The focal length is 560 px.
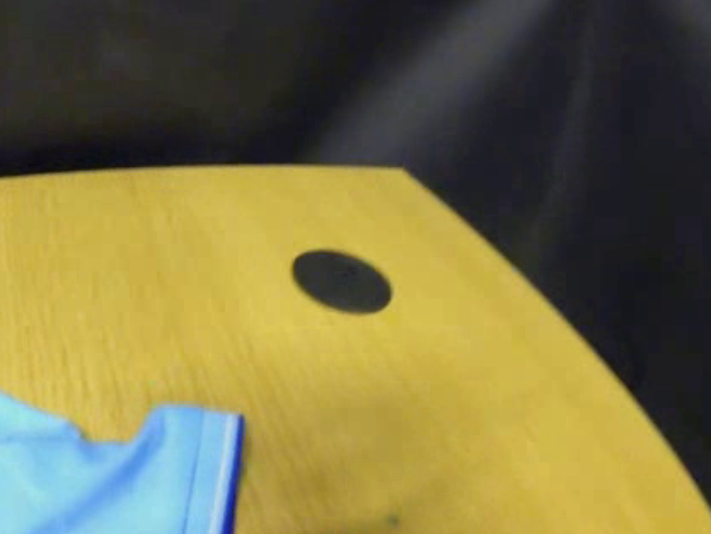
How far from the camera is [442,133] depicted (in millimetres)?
509

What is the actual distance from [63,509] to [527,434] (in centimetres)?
19.4

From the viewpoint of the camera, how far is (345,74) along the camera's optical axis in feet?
1.32

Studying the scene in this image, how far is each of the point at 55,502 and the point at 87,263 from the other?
135 millimetres

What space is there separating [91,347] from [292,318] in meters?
0.09

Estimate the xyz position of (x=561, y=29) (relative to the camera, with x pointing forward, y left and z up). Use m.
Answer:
(0.513, -0.250, 0.286)

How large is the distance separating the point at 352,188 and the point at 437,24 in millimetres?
199

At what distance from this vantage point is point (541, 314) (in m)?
0.32

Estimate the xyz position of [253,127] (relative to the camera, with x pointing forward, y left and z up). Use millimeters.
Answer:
(382, 68, 116)

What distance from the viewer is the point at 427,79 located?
460 millimetres

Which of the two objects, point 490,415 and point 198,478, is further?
point 490,415

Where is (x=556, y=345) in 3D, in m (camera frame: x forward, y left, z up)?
(0.297, -0.119, -0.045)

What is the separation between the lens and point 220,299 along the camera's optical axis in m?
0.24

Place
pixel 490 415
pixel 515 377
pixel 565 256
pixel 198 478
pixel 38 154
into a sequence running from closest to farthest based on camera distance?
1. pixel 198 478
2. pixel 490 415
3. pixel 515 377
4. pixel 38 154
5. pixel 565 256

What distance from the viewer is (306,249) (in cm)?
29.5

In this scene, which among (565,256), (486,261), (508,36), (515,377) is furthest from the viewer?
(565,256)

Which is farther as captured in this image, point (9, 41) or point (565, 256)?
point (565, 256)

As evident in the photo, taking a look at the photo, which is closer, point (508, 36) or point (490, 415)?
point (490, 415)

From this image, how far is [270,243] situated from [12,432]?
0.18m

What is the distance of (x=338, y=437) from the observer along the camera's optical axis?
194 millimetres

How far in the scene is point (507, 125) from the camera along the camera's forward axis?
548mm

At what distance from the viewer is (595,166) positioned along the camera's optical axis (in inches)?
23.34

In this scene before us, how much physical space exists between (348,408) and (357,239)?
0.453ft
